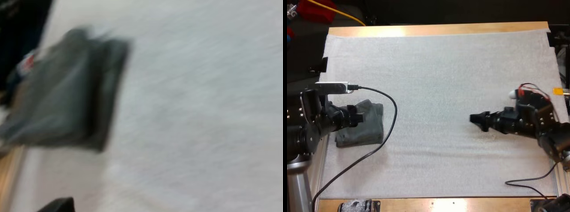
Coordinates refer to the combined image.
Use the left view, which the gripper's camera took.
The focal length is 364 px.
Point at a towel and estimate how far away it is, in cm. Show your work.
Pixel: (62, 103)
Opposite edges: (49, 146), (78, 28)
Size in pixels = √((78 - 49)² + (146 - 28)²) = 122 px
Real size ≈ 16.0 cm
Depth = focal length · real size / size in pixels = 364 · 16.0 / 122 = 47.7 cm
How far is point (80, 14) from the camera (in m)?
0.604
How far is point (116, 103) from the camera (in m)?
0.499
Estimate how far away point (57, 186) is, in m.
0.565
